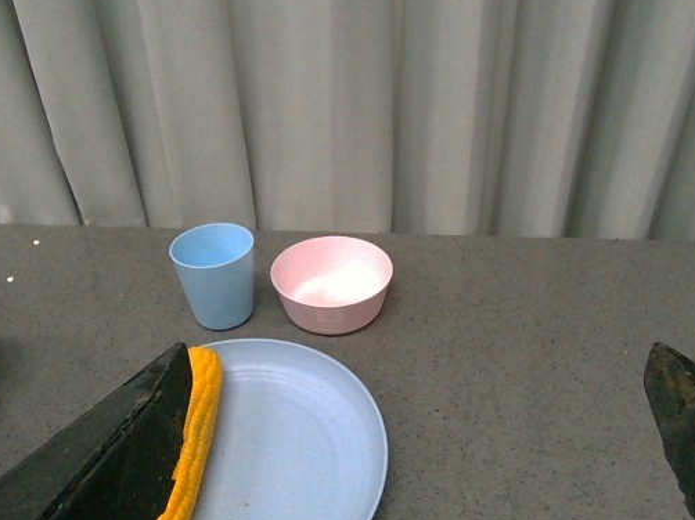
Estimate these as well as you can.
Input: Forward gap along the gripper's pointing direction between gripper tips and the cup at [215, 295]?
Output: 33.1 cm
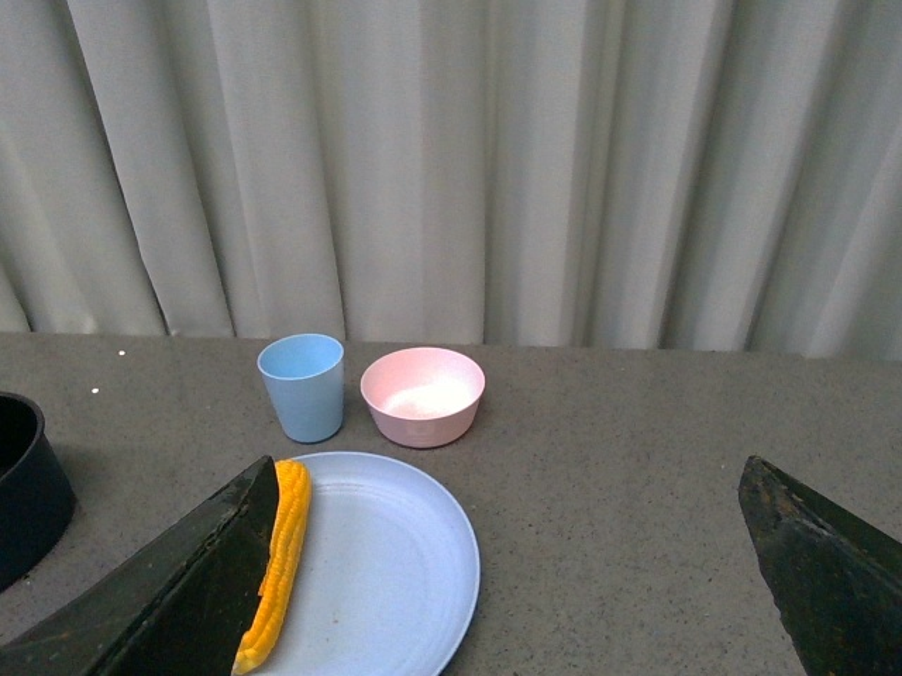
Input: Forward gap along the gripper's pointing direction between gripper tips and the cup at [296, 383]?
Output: 32.5 cm
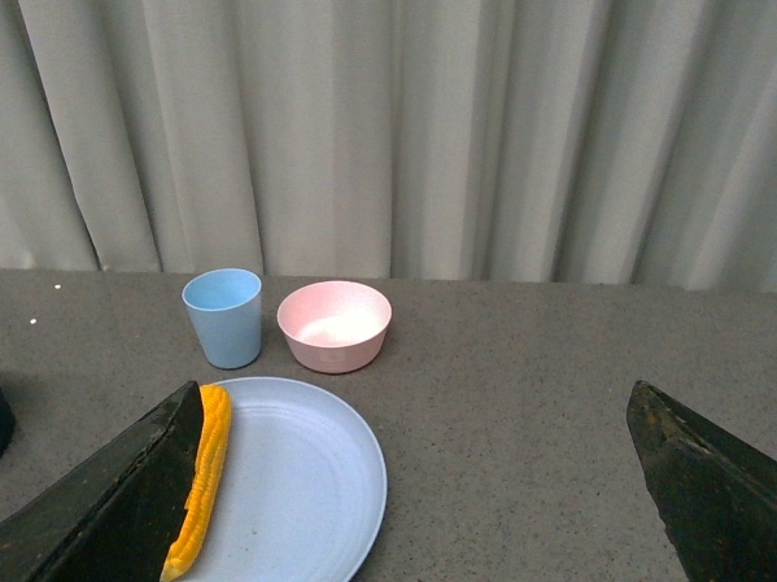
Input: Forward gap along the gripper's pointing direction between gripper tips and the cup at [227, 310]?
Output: 32.7 cm
